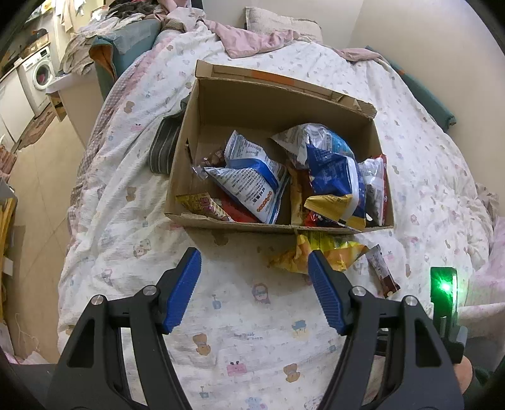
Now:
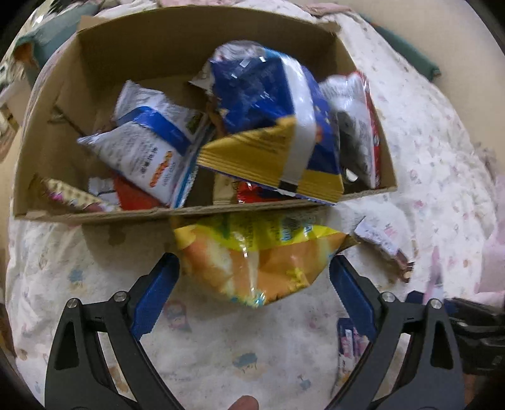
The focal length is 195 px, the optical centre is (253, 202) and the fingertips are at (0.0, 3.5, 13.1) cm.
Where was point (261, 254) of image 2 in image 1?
[325, 253]
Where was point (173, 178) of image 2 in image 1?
[269, 208]
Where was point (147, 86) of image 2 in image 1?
[249, 139]
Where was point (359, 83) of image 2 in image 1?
[381, 165]
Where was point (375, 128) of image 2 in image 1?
[386, 191]
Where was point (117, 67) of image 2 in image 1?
[221, 114]
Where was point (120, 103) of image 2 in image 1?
[229, 147]
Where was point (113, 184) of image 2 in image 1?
[220, 203]
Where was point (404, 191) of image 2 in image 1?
[404, 230]
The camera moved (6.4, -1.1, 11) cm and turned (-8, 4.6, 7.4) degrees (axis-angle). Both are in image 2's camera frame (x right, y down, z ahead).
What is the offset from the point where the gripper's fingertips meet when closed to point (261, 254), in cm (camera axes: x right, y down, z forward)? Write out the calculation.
Match in image 1: (325, 253)
Lens distortion: too large to triangulate
Estimated depth ≈ 10.3 cm
Right of the camera = (x − centre x) × depth ÷ focal length = (261 − 253) × 10.3 ÷ 195 = 0.4 cm
Down from the camera = (y − centre y) × depth ÷ focal length = (254 − 202) × 10.3 ÷ 195 = 2.7 cm
Offset = (right, down, depth) − fingertips = (0.4, 2.7, 10.3) − (0.0, 3.5, 13.1) = (0.4, -0.8, -2.8) cm
If I closed now, would that point be between the fingertips? maybe
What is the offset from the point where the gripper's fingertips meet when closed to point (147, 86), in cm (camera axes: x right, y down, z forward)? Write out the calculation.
Match in image 1: (249, 139)
Lens distortion: too large to triangulate
Estimated depth ≈ 17.9 cm
Right of the camera ≈ -12.8 cm
Down from the camera ≈ -14.0 cm
Offset = (right, down, depth) − fingertips = (-12.8, -14.0, 17.9) − (0.0, 3.5, 13.1) = (-12.8, -17.5, 4.8) cm
If I closed now, would that point be between the fingertips? no
